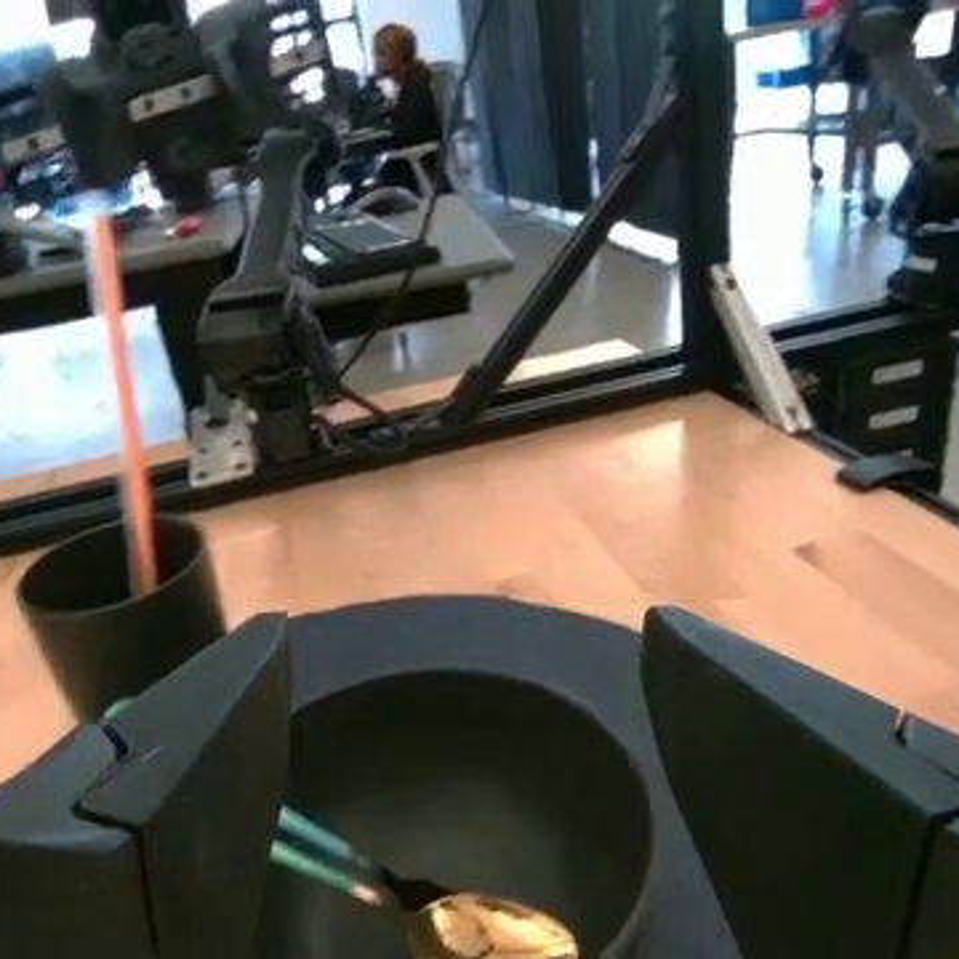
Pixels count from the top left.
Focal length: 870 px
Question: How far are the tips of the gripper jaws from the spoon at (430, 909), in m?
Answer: That's about 0.218 m.

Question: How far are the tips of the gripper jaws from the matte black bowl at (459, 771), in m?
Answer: That's about 0.241 m.

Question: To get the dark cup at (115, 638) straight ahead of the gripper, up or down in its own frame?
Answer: Move the gripper down.

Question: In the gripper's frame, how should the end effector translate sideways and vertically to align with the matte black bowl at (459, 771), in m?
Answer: Shift 0.020 m right and 0.160 m down.

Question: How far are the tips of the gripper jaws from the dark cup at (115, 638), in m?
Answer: That's about 0.230 m.

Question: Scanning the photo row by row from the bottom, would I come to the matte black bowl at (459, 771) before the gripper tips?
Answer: Yes.

